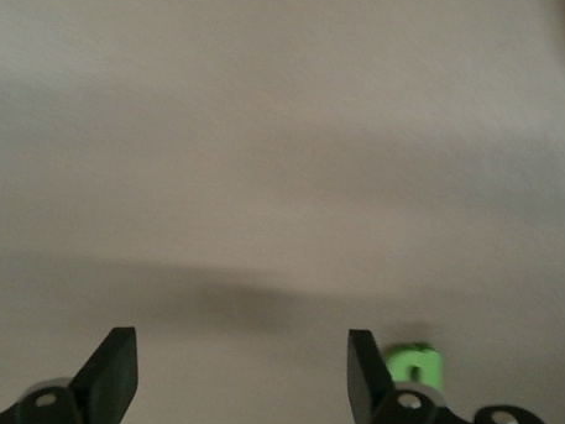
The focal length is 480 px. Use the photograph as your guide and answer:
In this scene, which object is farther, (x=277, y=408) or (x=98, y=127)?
(x=277, y=408)

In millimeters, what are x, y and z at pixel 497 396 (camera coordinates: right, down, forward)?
(103, 88, 237)

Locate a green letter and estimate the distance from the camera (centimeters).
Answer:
[412,362], 22.3 centimeters

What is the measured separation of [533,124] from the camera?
21.0 cm

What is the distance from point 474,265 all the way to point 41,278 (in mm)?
196

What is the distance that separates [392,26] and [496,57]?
0.05 metres

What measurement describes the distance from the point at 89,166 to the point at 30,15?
6.6cm

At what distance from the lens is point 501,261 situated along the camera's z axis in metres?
0.22

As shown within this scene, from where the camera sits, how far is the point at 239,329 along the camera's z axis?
0.731 feet

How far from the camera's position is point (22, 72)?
0.20m

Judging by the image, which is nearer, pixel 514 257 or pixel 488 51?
pixel 488 51

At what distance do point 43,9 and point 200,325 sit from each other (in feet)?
0.50

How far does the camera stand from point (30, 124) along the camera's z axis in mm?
199

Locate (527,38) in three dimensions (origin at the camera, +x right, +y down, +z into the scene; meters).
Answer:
(0.105, -0.074, 0.202)

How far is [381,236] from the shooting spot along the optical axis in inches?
8.56

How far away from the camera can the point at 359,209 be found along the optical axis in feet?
0.70

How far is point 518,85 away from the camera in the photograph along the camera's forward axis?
0.21 metres
